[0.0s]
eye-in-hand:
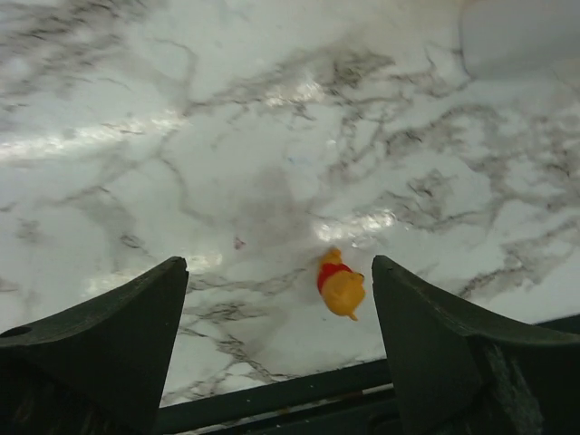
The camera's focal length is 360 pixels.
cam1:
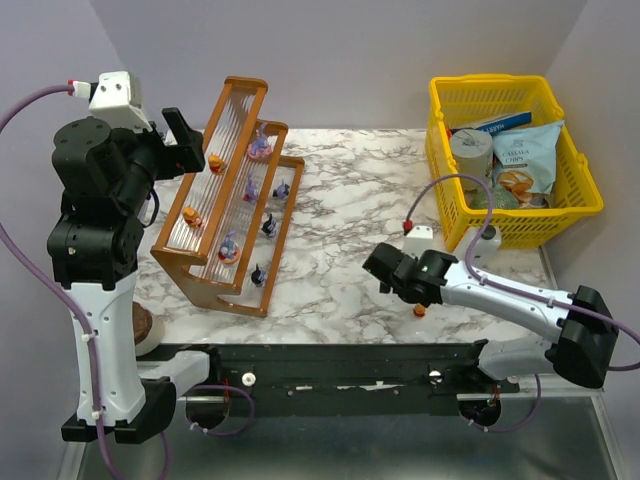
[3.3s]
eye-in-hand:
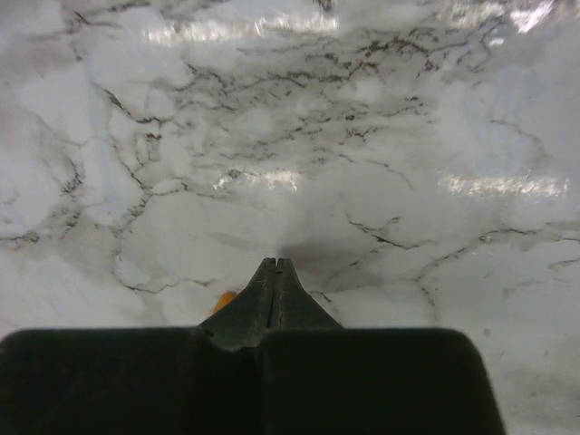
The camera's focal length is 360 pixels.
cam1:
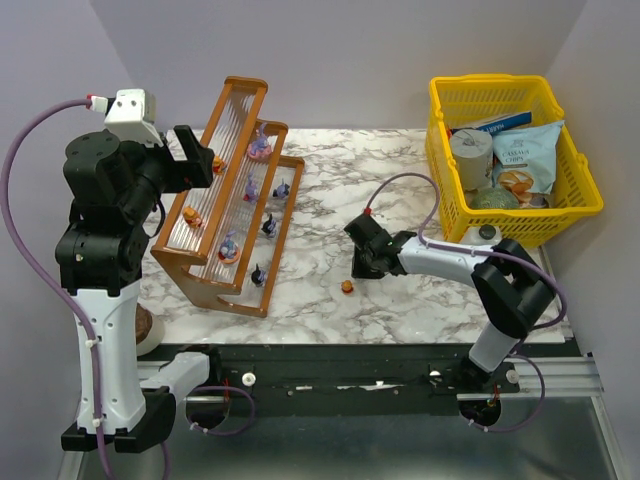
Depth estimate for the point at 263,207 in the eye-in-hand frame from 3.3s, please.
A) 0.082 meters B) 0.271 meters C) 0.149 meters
C) 0.149 meters
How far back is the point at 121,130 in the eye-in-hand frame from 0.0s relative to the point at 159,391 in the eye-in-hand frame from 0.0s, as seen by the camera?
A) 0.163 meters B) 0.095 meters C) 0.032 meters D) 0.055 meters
B) 0.095 meters
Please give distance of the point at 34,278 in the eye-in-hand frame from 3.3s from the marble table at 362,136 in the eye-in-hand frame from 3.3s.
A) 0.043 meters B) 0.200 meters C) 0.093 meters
B) 0.200 meters
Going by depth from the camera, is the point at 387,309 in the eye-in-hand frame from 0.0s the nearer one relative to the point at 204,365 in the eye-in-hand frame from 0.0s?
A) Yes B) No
A) Yes
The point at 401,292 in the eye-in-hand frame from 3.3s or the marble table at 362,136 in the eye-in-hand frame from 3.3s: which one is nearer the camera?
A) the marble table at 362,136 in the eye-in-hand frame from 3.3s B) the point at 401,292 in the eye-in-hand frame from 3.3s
A) the marble table at 362,136 in the eye-in-hand frame from 3.3s
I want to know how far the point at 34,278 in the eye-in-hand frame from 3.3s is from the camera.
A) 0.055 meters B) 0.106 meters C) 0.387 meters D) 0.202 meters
D) 0.202 meters
